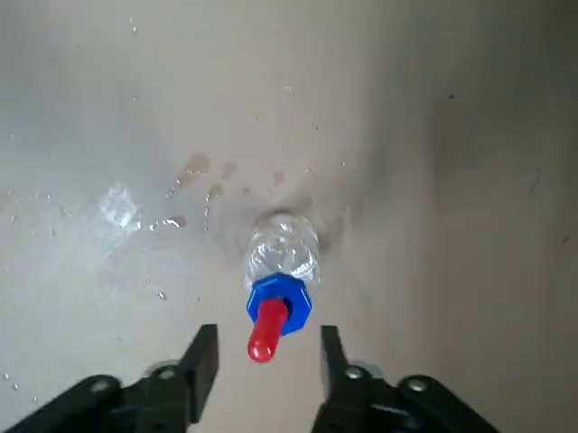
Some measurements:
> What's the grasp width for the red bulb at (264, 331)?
approx. 1.4 cm
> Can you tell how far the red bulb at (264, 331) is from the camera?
approx. 16.4 cm
